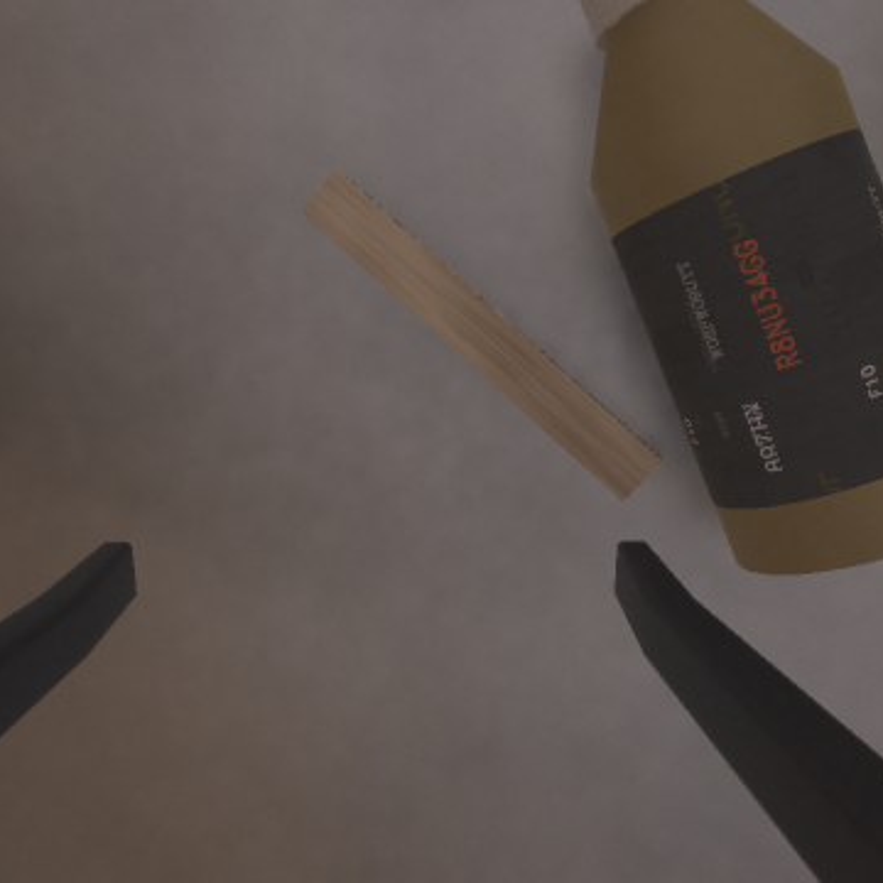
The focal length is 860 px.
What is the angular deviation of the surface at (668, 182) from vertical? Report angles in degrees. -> 58°.
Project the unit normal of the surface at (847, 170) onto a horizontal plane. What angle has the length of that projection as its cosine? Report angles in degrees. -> 50°.
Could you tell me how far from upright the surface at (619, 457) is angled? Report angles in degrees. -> 90°.
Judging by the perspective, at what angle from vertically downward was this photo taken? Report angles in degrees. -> 13°.
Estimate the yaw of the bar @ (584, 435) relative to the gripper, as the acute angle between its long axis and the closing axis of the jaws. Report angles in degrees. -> 41°.
